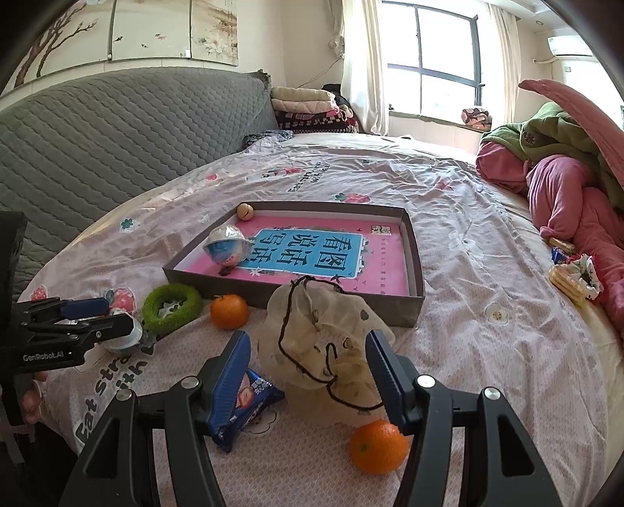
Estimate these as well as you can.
The camera sees the surface at (471,147) at a depth of 2083 mm.
The camera sees the surface at (123,291) at a depth of 264 mm.
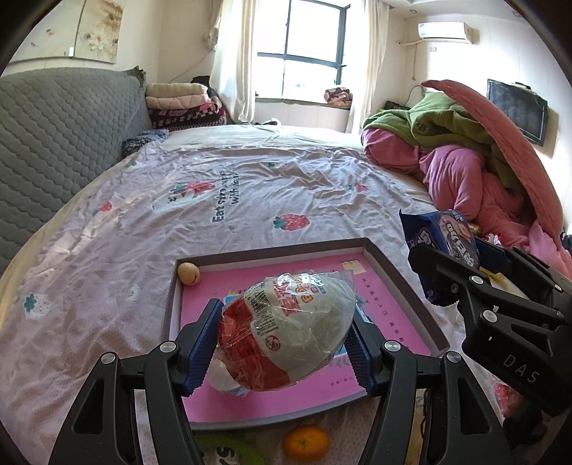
The camera sees the surface at (226,69) at a depth of 1795 mm.
The camera sees the surface at (178,81) at a depth of 1793 mm.
